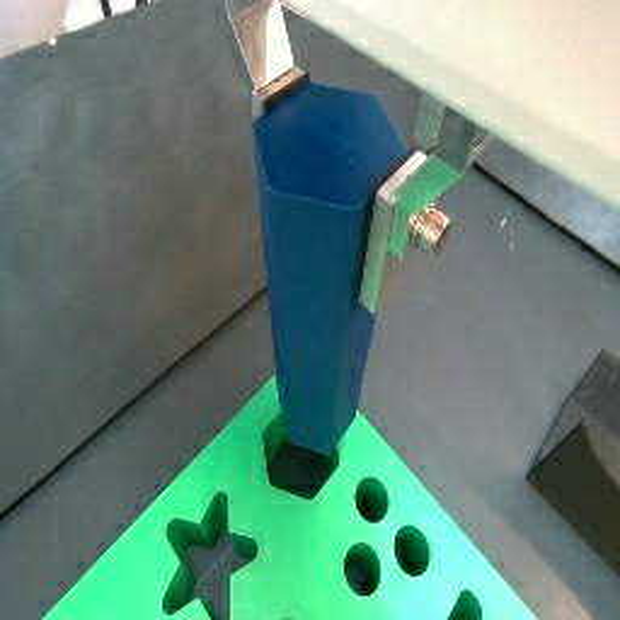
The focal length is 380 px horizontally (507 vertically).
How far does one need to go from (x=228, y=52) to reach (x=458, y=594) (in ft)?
1.18

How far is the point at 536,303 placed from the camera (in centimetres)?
37.8

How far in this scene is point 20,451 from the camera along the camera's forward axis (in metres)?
0.27

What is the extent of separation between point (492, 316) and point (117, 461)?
350 mm

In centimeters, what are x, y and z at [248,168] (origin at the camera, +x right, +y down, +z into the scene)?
(-5.1, -10.2, 35.6)

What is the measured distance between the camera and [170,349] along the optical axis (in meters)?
0.32

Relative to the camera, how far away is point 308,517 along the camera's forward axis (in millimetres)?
232

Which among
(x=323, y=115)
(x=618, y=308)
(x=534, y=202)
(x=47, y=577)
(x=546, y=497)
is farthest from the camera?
(x=534, y=202)

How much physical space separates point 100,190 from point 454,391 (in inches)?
12.42

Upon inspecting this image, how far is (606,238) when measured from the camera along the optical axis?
1.372ft

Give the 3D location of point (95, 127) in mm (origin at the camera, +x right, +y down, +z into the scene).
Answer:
(-158, -106, 287)

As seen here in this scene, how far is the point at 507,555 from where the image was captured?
10.56 inches

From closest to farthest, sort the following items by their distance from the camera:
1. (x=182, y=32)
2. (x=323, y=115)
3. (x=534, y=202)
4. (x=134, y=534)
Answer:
1. (x=323, y=115)
2. (x=134, y=534)
3. (x=182, y=32)
4. (x=534, y=202)

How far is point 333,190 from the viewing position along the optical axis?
0.372ft

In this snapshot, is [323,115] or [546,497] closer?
[323,115]

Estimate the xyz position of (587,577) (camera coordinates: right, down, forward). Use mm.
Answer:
(199, 139, 263)

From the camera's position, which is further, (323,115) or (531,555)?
(531,555)

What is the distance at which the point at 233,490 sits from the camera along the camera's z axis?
0.24 m

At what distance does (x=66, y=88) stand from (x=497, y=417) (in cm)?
39.2

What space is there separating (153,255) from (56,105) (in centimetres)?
10.4

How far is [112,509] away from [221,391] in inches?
4.08

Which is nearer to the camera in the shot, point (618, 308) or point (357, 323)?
point (357, 323)

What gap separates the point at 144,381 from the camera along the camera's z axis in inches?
12.30
